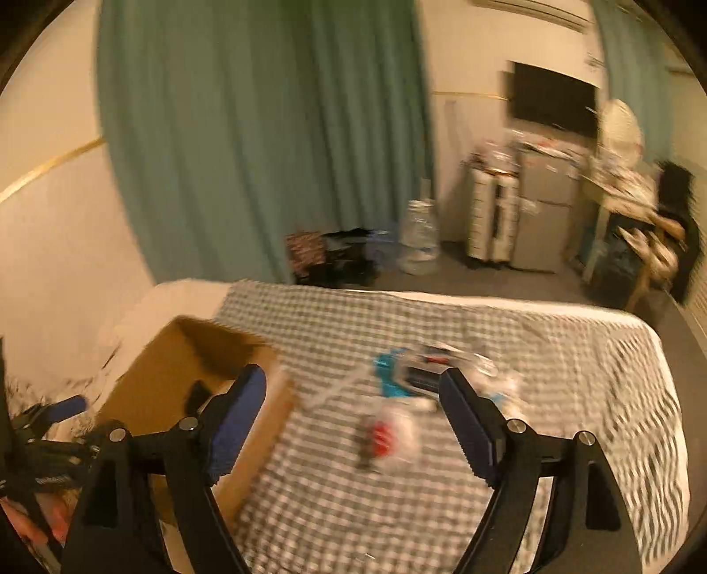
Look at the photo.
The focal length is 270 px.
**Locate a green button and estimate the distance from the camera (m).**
No green button in this image.

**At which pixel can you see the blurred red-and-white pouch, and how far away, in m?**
(389, 437), 0.30 m

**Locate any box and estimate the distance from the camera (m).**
(177, 375), 0.41 m

